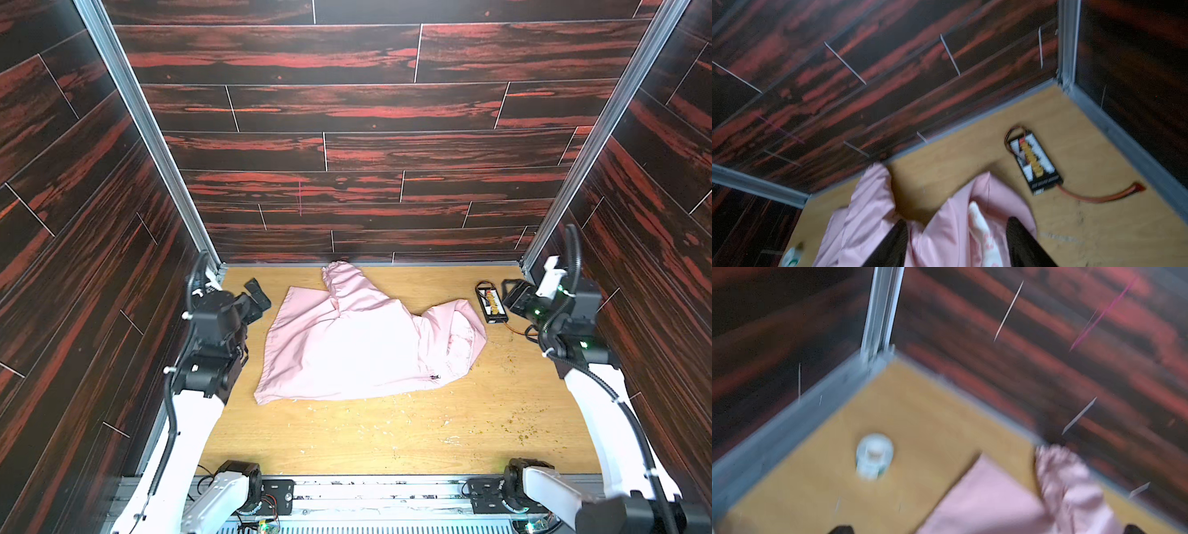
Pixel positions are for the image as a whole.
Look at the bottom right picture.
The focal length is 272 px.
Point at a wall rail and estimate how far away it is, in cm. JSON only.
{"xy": [751, 447], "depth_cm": 41.9}
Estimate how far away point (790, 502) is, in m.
0.357
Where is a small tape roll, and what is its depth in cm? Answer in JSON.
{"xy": [874, 456], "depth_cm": 41.7}
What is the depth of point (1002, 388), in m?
0.604
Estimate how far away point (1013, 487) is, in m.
0.497
